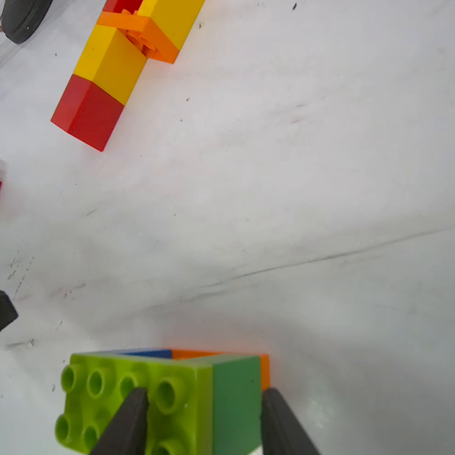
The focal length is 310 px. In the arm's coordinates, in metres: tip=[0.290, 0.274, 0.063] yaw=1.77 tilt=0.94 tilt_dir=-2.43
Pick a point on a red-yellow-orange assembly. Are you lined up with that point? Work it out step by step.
Red-yellow-orange assembly: at (123, 51)
Spot straight below the gripper: (204, 412)
Error right in the picture ≈ -0.088 m
Error up in the picture ≈ 0.206 m
Picture right, in the arm's axes = (cos(yaw), sin(yaw)) = (cos(1.77), sin(1.77)) = (-0.198, 0.980)
Picture up, in the arm's axes = (-sin(yaw), cos(yaw)) = (-0.980, -0.198)
Move = error right * picture right + error up * picture up = -0.088 * (-0.198, 0.980) + 0.206 * (-0.980, -0.198) = (-0.184, -0.127) m
New position = tip + move = (0.290, 0.274) + (-0.184, -0.127) = (0.106, 0.147) m
Length of the move = sqrt((-0.184)^2 + (-0.127)^2) = 0.224 m
Lined up (within 0.02 m)? 0.224 >= 0.02, so no
